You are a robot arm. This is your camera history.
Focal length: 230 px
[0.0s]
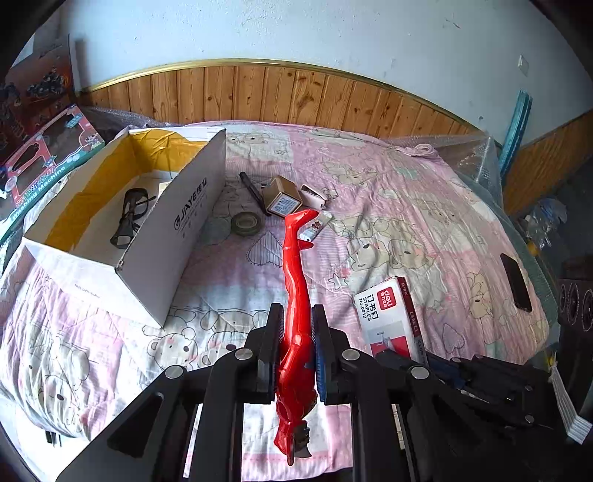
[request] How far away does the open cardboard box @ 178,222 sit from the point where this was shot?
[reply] 23.8cm
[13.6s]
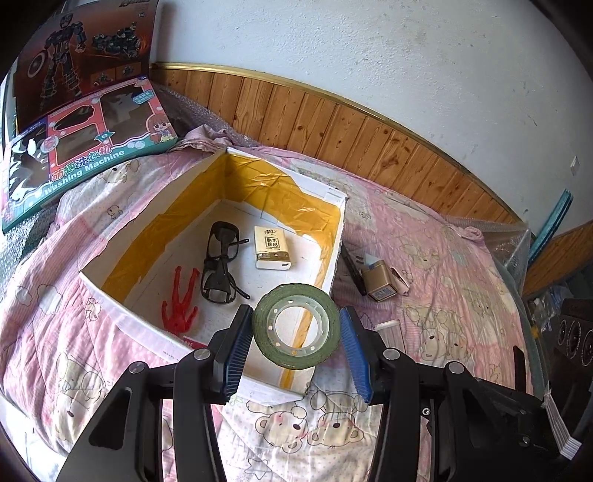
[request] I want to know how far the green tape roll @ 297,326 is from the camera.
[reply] 30.0cm
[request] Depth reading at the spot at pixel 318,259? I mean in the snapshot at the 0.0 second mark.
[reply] 32.6cm
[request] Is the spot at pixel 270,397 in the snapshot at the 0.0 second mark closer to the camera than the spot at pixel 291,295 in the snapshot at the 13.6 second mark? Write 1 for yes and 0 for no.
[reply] 1
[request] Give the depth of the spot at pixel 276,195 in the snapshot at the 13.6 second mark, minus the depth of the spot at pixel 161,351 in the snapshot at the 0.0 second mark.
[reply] 17.7cm
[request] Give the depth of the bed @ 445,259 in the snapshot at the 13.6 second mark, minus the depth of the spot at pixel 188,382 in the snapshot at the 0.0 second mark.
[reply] 48.7cm
